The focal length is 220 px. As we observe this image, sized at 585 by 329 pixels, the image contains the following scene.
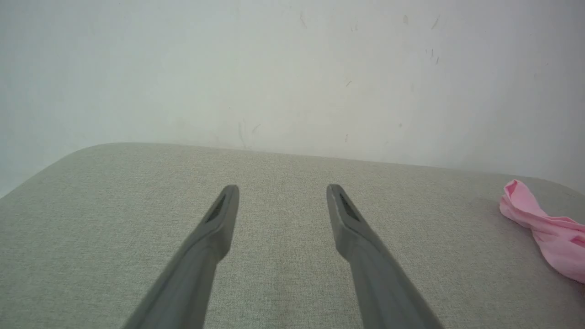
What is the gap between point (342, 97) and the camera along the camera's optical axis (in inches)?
20.17

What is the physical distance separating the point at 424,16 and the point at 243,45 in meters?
0.36

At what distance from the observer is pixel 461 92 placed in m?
0.51

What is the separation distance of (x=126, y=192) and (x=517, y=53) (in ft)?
2.56

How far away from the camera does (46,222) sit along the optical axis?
23.0 cm

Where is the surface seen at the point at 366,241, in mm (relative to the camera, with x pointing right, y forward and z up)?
(24, 70, -26)

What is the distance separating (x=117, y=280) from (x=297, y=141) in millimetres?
446

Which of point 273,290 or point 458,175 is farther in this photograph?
point 458,175

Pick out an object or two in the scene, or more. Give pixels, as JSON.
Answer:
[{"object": "garment", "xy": [548, 228]}]

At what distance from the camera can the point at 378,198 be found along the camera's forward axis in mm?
312

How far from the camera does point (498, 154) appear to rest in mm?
606

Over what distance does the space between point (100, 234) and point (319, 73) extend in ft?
1.47

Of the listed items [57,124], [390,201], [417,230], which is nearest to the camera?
[417,230]

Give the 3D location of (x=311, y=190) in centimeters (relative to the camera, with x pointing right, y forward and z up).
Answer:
(2.9, 31.3, -4.3)

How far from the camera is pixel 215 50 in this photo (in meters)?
0.46

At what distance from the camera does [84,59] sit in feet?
1.49

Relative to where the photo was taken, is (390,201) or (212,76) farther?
(212,76)

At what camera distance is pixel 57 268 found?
0.19 metres
